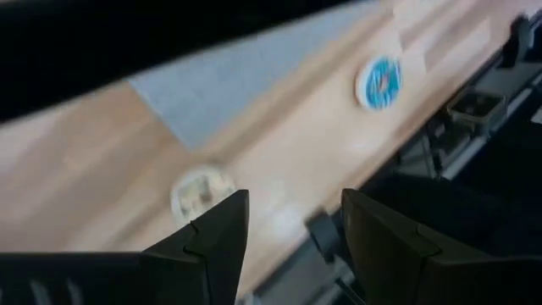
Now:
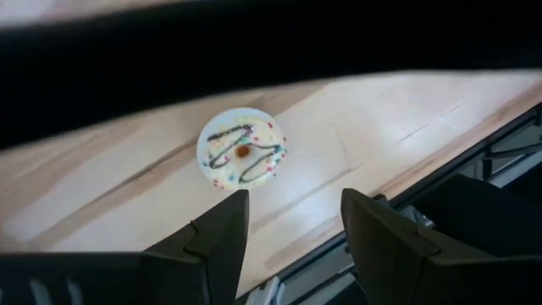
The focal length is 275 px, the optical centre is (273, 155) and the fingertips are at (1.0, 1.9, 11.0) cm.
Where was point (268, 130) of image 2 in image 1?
[221, 179]
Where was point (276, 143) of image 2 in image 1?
[228, 187]
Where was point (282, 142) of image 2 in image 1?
[232, 185]
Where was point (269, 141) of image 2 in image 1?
[223, 186]
